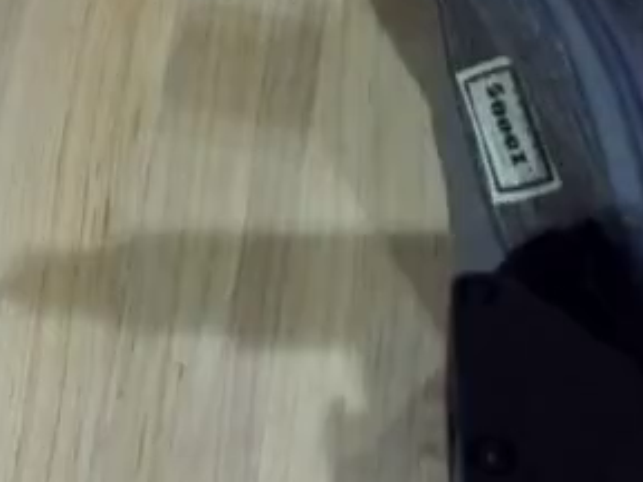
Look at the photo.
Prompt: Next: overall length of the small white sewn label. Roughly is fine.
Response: 3 centimeters

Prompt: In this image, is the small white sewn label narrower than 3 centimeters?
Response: yes

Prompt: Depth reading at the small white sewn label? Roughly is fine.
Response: 18 centimeters

